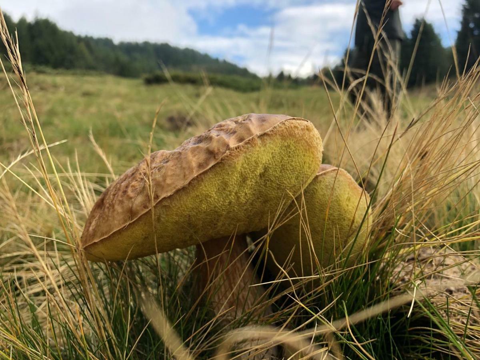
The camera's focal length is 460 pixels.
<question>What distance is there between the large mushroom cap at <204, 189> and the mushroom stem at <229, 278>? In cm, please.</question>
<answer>11.9 cm.</answer>
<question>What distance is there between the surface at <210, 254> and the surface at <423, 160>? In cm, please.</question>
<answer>18.3 cm.</answer>
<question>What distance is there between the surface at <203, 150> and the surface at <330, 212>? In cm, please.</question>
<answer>11.4 cm.</answer>
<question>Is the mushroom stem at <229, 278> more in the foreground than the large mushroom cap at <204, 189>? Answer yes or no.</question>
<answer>No.</answer>
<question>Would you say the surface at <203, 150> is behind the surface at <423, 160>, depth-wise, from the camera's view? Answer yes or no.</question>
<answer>No.</answer>
